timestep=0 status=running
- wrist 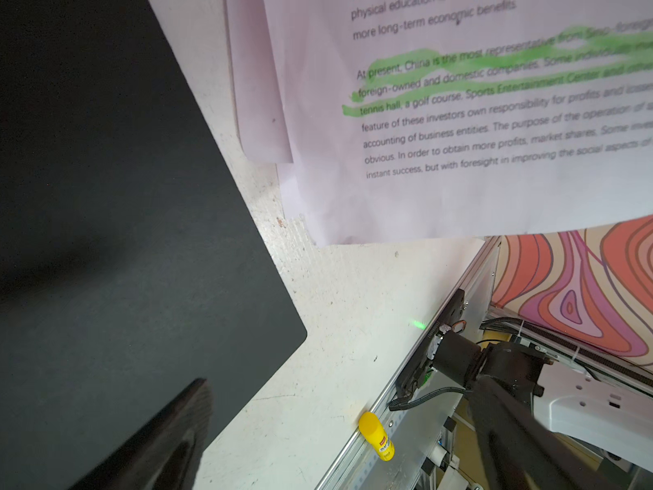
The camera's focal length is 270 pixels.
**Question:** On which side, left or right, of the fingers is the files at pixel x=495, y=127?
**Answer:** right

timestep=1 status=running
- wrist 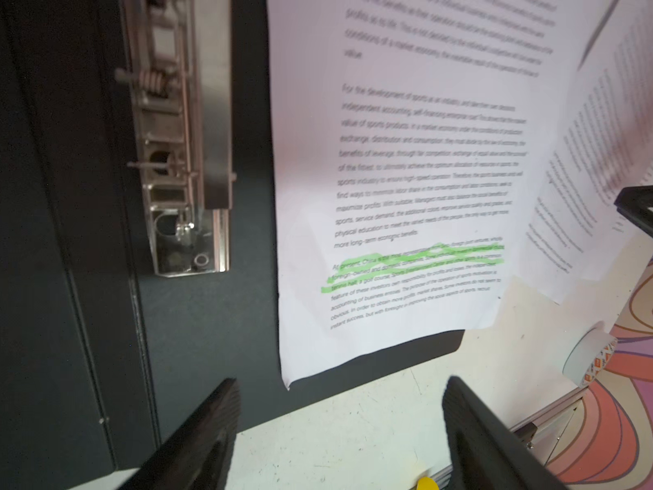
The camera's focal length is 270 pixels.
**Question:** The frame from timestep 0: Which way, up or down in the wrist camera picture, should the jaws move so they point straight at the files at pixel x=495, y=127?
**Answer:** up

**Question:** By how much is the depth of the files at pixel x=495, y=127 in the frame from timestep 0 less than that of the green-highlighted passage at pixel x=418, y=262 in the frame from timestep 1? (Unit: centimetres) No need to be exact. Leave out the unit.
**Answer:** 8

